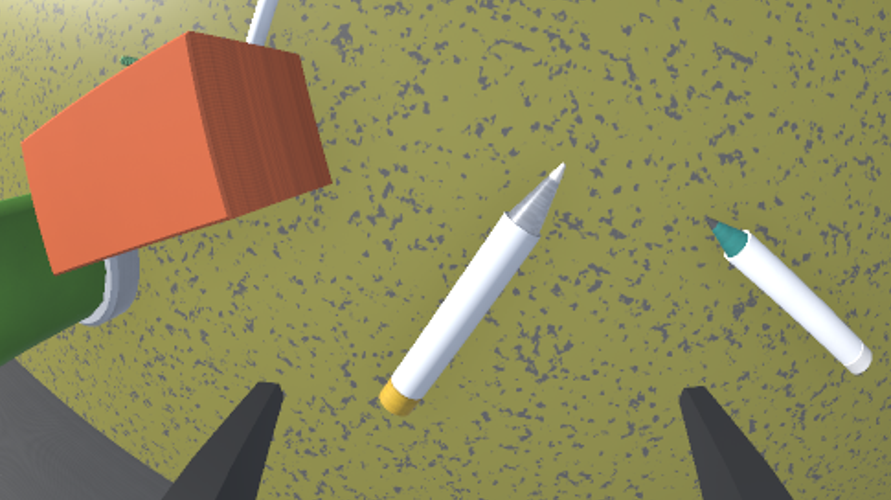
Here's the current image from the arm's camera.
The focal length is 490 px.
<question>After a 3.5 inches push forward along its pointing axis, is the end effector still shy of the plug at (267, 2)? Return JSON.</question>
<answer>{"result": true}</answer>
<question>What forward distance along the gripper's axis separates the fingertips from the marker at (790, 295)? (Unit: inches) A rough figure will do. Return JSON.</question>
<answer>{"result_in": 2}</answer>
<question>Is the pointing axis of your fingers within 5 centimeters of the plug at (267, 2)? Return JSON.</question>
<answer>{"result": false}</answer>
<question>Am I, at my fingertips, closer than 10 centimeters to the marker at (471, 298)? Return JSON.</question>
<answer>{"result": true}</answer>
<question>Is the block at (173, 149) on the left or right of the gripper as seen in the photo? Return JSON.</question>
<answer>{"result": "left"}</answer>
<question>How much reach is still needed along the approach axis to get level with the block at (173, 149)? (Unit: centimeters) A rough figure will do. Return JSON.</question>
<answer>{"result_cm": 3}</answer>
